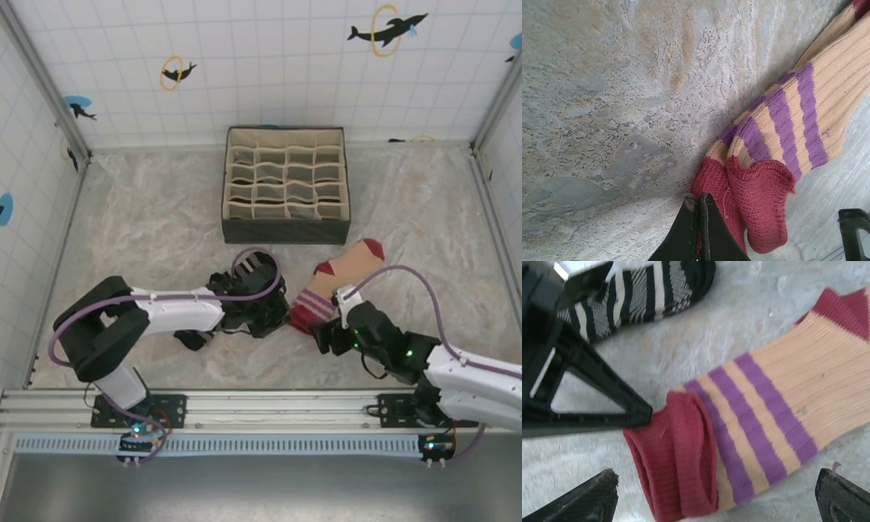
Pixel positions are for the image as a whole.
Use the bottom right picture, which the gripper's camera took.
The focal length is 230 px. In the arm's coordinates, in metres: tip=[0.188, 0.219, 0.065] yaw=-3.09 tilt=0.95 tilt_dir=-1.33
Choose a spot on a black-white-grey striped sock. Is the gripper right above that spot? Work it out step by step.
Black-white-grey striped sock: pixel (639, 289)
Spot straight below the gripper: (737, 492)
Gap right in the picture ≈ -0.095 m
Gap up in the picture ≈ 0.205 m
Picture right, in the arm's axes = (cos(yaw), sin(yaw)) = (cos(-3.09), sin(-3.09)) = (-0.999, -0.052)
Picture up, in the arm's axes = (-sin(yaw), cos(yaw)) = (0.052, -0.999)
Move = gap right × picture right + gap up × picture up = -0.095 × (-0.999, -0.052) + 0.205 × (0.052, -0.999) = (0.106, -0.200) m
Goal = tip + move = (0.188, 0.219) + (0.106, -0.200) = (0.294, 0.019) m
Length of the move = √(0.106² + (-0.200)²) = 0.226 m
Lined up (within 0.02 m)? 0.226 ≥ 0.02, so no
